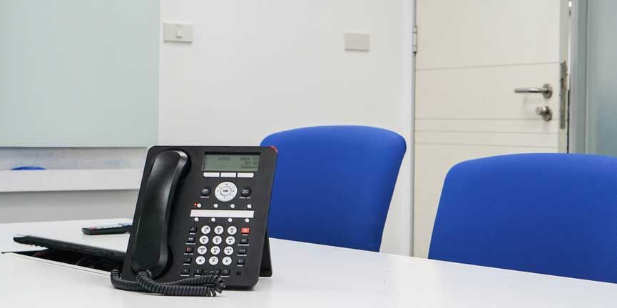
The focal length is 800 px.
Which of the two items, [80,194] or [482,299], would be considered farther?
[80,194]

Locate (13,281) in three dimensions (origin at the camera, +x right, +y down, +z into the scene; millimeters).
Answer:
(-417, 180, 1128)

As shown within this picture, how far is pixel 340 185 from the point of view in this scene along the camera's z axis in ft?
6.15

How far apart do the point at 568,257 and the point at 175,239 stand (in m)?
0.65

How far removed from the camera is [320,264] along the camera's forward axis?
1.29 meters

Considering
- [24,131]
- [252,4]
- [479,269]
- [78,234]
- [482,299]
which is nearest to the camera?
[482,299]

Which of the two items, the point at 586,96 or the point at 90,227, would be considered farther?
the point at 586,96

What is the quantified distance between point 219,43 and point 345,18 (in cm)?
69

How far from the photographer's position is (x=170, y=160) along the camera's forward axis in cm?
115

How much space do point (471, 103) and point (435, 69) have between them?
0.30m

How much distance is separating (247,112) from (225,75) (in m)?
0.20

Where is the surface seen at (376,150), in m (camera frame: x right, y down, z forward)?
(0.15, -0.01, 1.82)

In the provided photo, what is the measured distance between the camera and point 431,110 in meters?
4.03

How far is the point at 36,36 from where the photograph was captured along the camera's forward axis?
307 centimetres

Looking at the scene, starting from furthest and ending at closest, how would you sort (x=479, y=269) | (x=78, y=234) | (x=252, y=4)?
(x=252, y=4)
(x=78, y=234)
(x=479, y=269)

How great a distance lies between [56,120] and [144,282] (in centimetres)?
225

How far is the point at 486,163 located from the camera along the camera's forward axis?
4.85ft

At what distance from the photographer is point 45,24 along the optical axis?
309cm

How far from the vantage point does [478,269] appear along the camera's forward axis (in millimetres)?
1257

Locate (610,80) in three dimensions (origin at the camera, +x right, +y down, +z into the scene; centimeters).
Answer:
(122, -30, 322)

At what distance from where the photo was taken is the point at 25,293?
1.04 m

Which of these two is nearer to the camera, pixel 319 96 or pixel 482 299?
pixel 482 299

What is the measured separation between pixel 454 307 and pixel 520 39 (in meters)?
2.81
